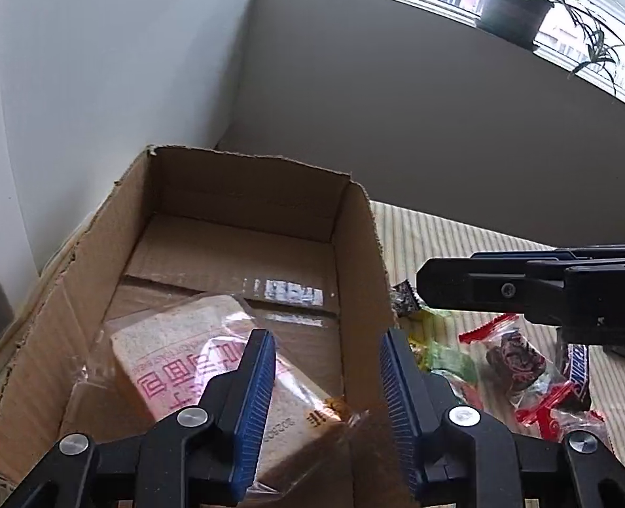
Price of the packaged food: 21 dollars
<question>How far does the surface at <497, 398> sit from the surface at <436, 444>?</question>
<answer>21.4 cm</answer>
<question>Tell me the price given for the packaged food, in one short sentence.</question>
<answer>The packaged food costs 21 dollars.</answer>
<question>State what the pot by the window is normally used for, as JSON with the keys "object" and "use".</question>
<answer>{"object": "pot", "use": "holding a growing plant"}</answer>
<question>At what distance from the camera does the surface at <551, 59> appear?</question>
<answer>64.9 cm</answer>
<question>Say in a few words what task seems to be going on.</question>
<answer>Packing or unpacking packaged snacks</answer>
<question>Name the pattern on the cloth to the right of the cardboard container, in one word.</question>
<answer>Stripes</answer>
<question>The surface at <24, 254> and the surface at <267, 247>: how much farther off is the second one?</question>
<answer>11.7 cm</answer>
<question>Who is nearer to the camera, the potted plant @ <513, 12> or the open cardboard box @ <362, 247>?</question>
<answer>The open cardboard box</answer>
